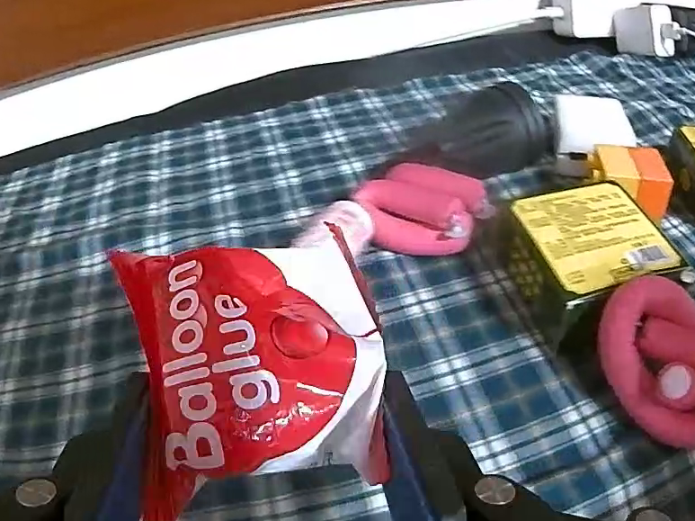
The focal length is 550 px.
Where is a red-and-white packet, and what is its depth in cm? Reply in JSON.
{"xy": [260, 345], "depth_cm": 10.9}
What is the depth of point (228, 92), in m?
0.43
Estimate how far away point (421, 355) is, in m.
0.21
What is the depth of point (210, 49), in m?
0.42
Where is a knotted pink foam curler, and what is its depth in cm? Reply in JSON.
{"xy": [654, 324], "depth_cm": 16.4}
